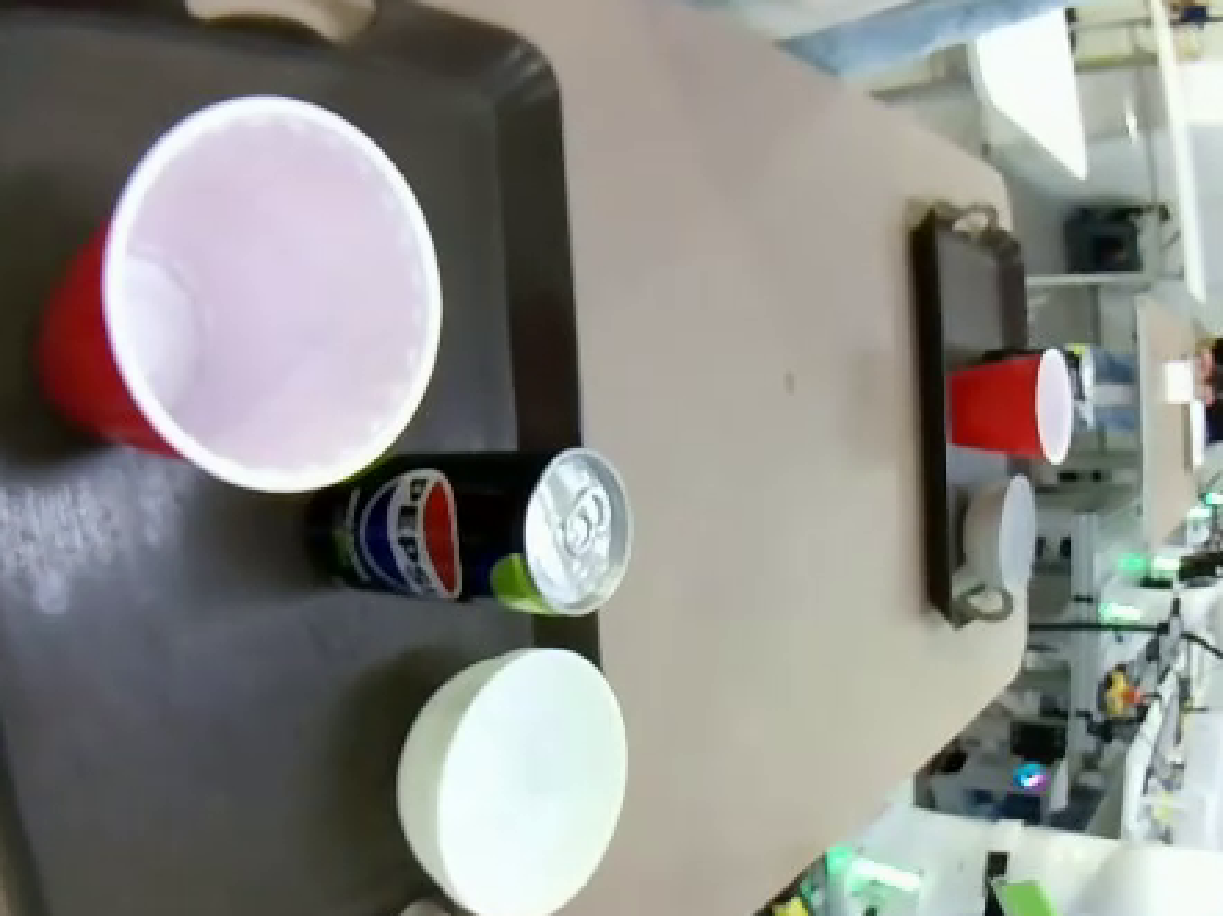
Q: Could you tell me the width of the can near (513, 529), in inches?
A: 1.9 in
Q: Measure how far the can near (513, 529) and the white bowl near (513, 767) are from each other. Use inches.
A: 5.3 in
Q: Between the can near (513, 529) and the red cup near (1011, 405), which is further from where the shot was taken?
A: the red cup
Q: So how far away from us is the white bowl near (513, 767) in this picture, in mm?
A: 398 mm
